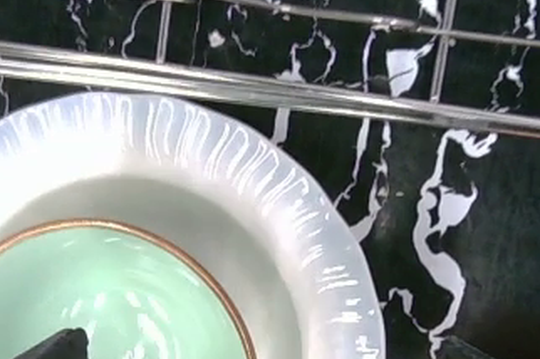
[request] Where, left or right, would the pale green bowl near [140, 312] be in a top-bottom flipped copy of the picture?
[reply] left
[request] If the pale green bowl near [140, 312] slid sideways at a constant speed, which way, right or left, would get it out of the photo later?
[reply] right
